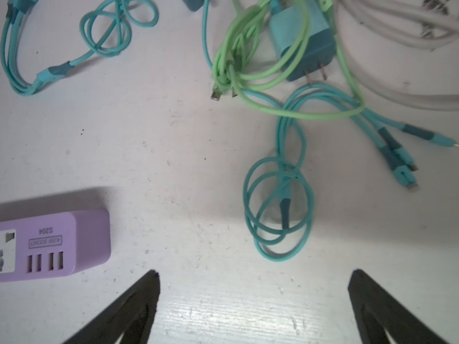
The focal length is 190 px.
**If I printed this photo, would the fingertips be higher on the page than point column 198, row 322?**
Yes

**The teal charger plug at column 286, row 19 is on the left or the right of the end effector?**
Right

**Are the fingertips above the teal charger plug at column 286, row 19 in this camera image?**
No

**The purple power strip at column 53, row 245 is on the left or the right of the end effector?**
Left

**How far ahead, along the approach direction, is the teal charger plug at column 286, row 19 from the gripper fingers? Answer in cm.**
Around 12.2 cm

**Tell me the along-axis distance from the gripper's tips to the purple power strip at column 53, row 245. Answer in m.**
Around 0.058 m

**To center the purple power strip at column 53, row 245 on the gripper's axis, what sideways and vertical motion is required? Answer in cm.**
Left by 16.9 cm and down by 3.9 cm

